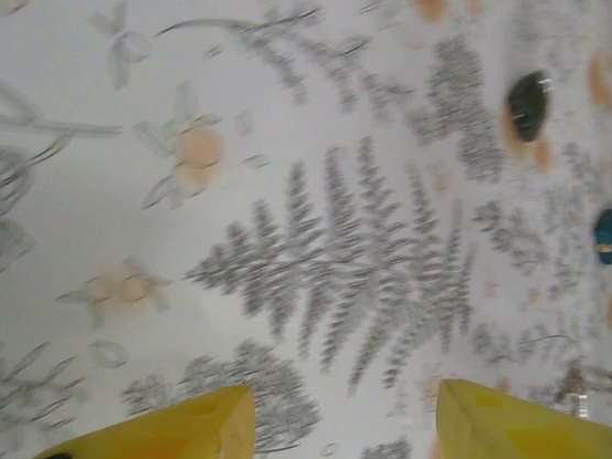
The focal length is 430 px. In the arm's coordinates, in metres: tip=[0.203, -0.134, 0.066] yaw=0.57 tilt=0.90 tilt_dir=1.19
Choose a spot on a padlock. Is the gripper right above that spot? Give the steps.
Padlock: pixel (608, 235)
Going straight down, the gripper lands at: (221, 362)
Gap right in the image ≈ 0.356 m
Gap up in the image ≈ 0.045 m
Image right, in the arm's axes = (cos(yaw), sin(yaw)) = (cos(0.57), sin(0.57)) = (0.842, 0.540)
Image up, in the arm's axes = (-sin(yaw), cos(yaw)) = (-0.540, 0.842)
Move = gap right * image right + gap up * image up = 0.356 * (0.842, 0.540) + 0.045 * (-0.540, 0.842) = (0.275, 0.230) m
New position = tip + move = (0.203, -0.134) + (0.275, 0.230) = (0.478, 0.096) m
Length of the move = sqrt(0.275^2 + 0.230^2) = 0.359 m
Lined up (within 0.02 m)? 0.359 >= 0.02, so no
